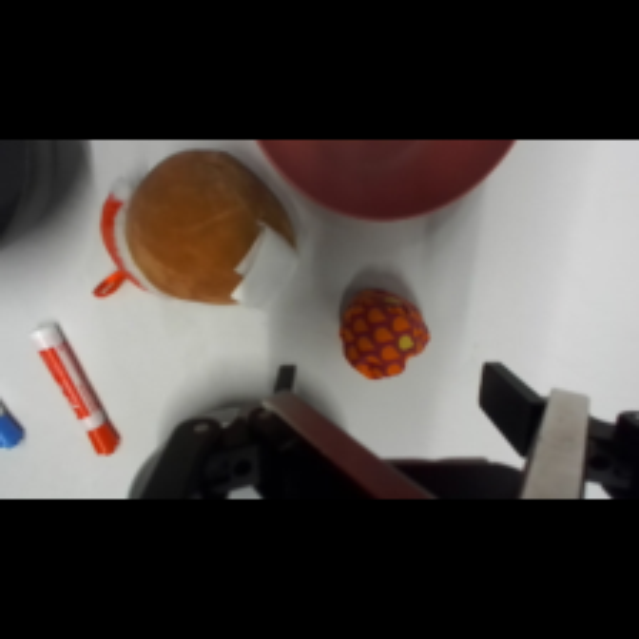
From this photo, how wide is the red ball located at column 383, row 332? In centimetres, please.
5.7cm

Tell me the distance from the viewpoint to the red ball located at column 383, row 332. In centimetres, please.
23.0cm

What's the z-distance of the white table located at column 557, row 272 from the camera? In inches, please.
10.9in

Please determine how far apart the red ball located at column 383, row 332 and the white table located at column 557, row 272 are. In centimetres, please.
16.4cm

